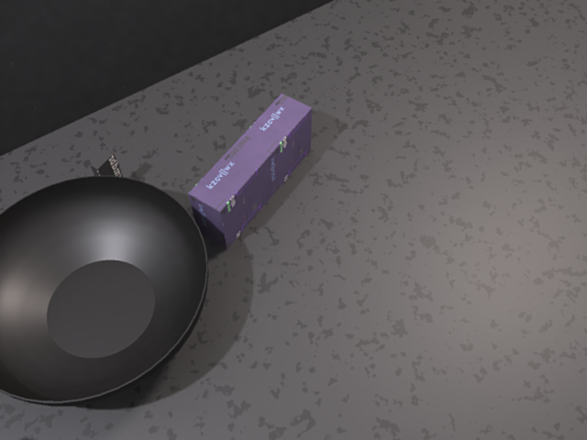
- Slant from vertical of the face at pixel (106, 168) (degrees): 1
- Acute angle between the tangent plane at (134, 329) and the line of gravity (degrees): 90
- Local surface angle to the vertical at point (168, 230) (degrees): 47
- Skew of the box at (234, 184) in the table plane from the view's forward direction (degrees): 34
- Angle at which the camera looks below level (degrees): 57
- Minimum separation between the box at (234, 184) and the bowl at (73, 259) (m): 0.01
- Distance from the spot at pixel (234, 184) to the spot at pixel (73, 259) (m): 0.19
